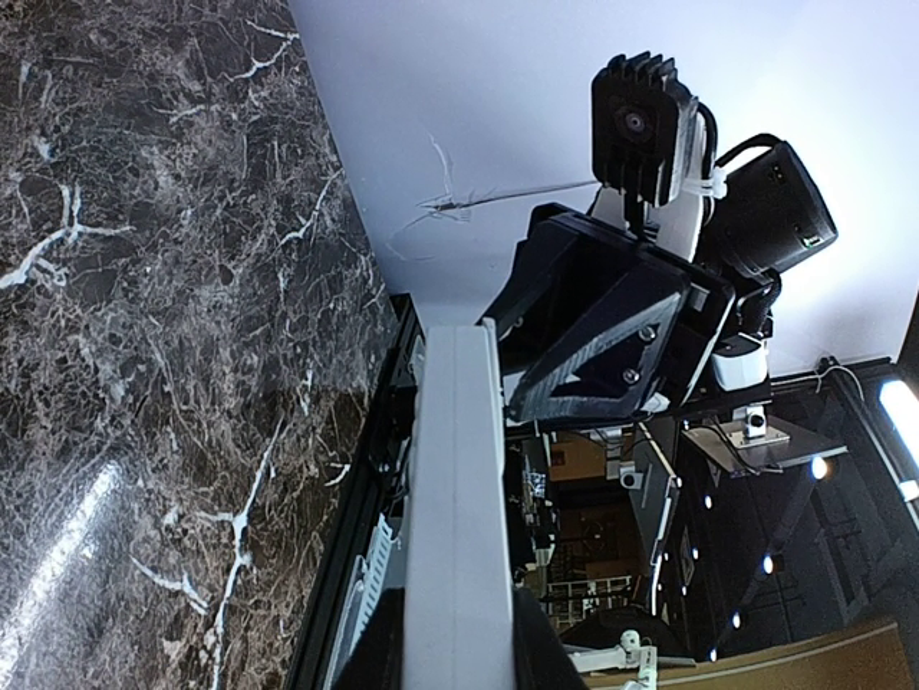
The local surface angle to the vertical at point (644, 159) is 44 degrees.
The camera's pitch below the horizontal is 12 degrees.
